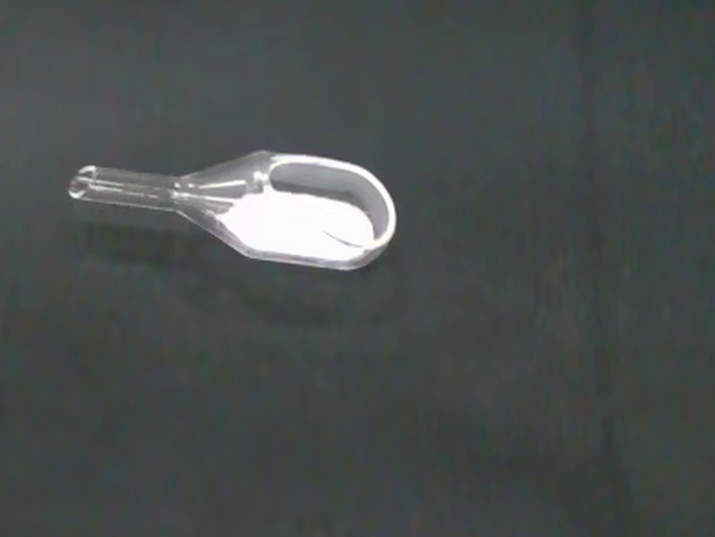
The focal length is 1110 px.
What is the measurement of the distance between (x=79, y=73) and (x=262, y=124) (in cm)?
6.9

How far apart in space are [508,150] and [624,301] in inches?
2.75

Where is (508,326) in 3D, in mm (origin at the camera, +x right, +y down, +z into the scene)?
(50, 19, 369)

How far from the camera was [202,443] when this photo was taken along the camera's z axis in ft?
1.094

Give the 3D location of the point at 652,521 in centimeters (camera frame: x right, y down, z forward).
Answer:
(8.9, 7.7, 34.0)

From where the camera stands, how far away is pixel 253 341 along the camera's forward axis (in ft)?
1.160

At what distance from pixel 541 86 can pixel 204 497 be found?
0.668 feet

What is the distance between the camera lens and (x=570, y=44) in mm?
438

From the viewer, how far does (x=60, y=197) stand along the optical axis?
37.2 centimetres

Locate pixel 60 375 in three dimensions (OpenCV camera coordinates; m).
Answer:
(-0.092, 0.033, 0.339)

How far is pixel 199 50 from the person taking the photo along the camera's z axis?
0.413 meters

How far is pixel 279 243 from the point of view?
36.4cm

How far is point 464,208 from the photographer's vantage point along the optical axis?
39.2 centimetres

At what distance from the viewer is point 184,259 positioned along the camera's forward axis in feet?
1.200

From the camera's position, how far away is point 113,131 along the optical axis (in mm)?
389

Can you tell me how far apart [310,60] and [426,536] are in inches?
7.26

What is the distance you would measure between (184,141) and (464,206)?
3.98 inches

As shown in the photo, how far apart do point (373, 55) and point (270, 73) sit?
1.60 inches
